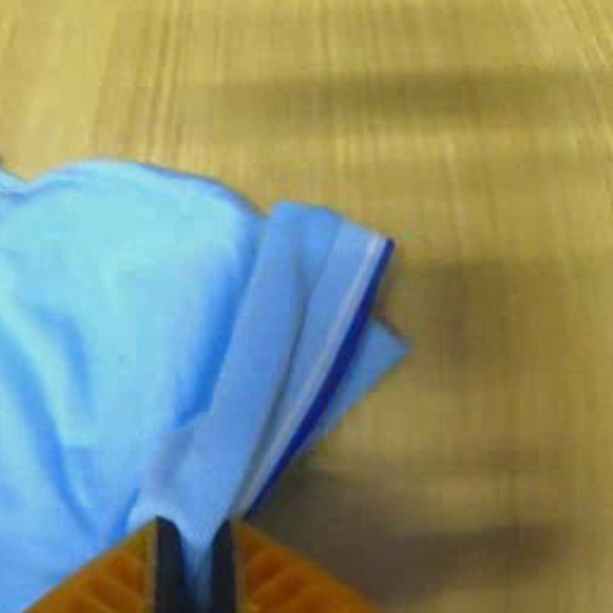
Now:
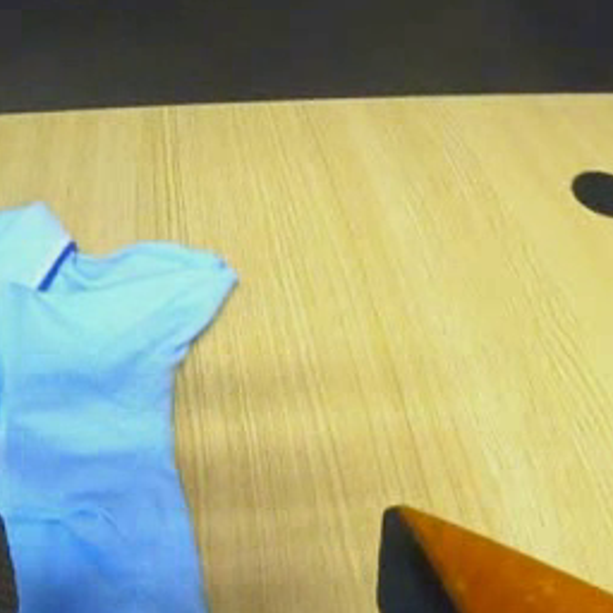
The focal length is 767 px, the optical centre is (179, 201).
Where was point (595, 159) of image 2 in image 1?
out of view
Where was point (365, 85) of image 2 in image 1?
out of view
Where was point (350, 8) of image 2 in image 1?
out of view
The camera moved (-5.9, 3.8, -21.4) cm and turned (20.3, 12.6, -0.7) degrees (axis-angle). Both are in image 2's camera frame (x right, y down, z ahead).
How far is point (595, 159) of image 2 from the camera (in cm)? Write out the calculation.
In image 1: out of view, so can't triangulate
Estimated depth ≈ 48.7 cm
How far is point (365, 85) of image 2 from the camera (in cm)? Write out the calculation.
In image 1: out of view, so can't triangulate
Estimated depth ≈ 55.8 cm
